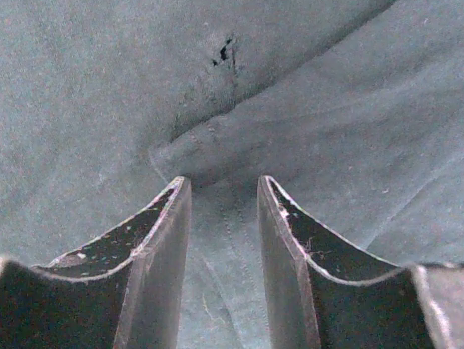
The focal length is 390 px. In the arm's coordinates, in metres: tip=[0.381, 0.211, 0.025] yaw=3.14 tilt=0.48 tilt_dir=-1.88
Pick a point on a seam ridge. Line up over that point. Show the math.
Seam ridge: at (216, 122)
Spot straight below the gripper: (222, 182)
Error right in the picture ≈ -0.003 m
Error up in the picture ≈ 0.025 m
Picture right, in the arm's axes = (cos(yaw), sin(yaw)) = (cos(3.14), sin(3.14)) = (-1.000, 0.002)
Picture up, in the arm's axes = (-sin(yaw), cos(yaw)) = (-0.002, -1.000)
Move = error right × picture right + error up × picture up = -0.003 × (-1.000, 0.002) + 0.025 × (-0.002, -1.000) = (0.003, -0.025) m
Target = tip + move = (0.381, 0.211) + (0.003, -0.025) = (0.384, 0.186) m
Length of the move = √(0.003² + (-0.025)²) = 0.025 m
Lined up before the move (within 0.02 m)? 0.025 ≥ 0.02, so no
